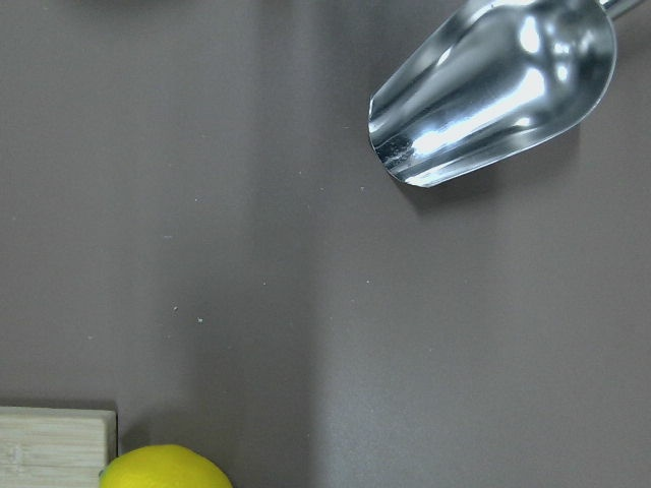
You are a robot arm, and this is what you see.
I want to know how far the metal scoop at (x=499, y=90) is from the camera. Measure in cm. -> 28.3 cm
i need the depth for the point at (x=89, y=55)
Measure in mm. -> 331 mm
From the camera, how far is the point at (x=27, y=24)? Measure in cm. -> 33.4 cm
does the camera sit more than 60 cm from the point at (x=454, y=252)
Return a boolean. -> false
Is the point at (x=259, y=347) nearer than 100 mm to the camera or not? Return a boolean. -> false
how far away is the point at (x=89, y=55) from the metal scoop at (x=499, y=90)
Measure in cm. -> 27.9 cm
